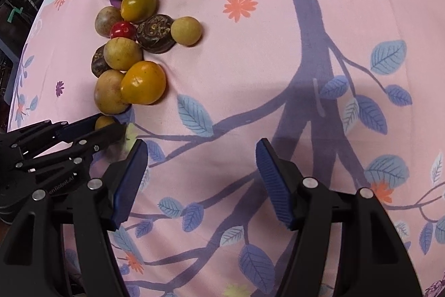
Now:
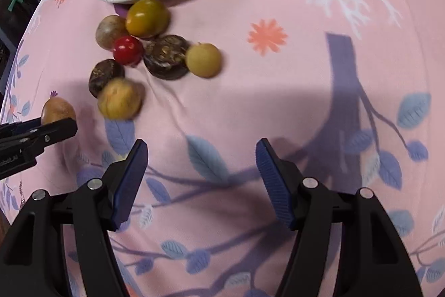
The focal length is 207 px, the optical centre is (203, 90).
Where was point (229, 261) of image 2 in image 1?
[221, 214]
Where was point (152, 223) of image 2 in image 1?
[149, 183]
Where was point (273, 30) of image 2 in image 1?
[245, 0]
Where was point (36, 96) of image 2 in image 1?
[43, 90]
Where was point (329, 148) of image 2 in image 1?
[304, 95]
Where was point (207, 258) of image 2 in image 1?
[201, 213]
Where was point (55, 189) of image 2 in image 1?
hidden
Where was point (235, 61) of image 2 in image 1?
[214, 30]
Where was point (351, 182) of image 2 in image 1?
[331, 126]
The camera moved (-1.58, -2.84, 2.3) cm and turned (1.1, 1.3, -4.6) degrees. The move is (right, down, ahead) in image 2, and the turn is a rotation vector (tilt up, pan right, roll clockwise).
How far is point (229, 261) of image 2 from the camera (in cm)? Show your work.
Match in image 1: (221, 214)
Lens distortion: too large to triangulate
Estimated depth: about 11.4 cm
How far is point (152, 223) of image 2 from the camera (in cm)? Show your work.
Match in image 1: (149, 183)
Lens distortion: too large to triangulate
Estimated depth: about 14.5 cm
